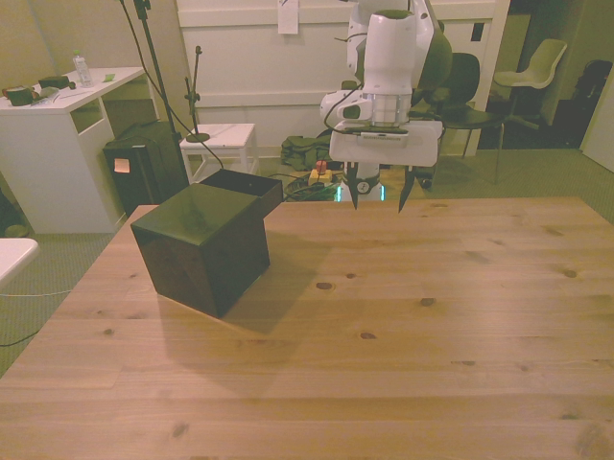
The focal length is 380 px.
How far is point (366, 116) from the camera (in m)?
0.65
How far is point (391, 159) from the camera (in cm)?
68.9
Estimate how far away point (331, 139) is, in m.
0.70
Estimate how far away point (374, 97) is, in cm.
63.6
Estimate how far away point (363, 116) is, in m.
0.66
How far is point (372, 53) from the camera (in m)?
0.61
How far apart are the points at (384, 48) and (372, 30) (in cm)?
3.8
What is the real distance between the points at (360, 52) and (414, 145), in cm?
19.1
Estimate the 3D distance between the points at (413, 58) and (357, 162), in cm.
19.9
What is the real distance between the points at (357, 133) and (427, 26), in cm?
25.5
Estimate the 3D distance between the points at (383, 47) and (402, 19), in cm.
4.8
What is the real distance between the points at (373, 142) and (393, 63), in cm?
13.6
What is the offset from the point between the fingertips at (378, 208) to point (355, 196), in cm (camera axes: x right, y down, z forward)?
-4.7, -2.2, -0.8
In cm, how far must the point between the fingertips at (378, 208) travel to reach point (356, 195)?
5.3
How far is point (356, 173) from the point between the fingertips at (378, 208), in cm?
8.5
